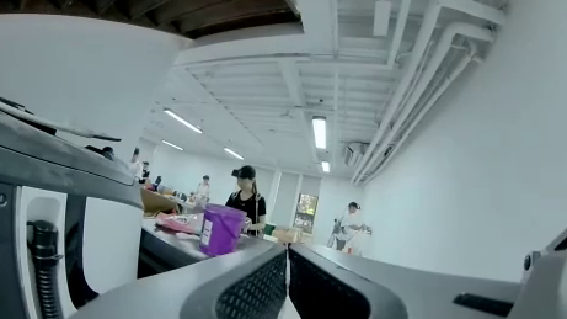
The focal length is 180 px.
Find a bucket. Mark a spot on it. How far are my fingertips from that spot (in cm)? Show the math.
Where the fingertips would meet: pixel (295, 238), depth ≈ 11.0 cm
Bucket: pixel (223, 227), depth ≈ 60.6 cm
Ahead = object depth - fingertip depth = 60.6 - 11.0 = 49.6 cm
Right of the fingertips ≈ -21.6 cm
Down from the fingertips ≈ 20.6 cm
Total distance = √(ahead² + right² + down²) = √(49.6² + (-21.6)² + 20.6²) = 57.9 cm
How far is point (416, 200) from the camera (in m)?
1.954
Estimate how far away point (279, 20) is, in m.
1.476
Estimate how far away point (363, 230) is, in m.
4.028
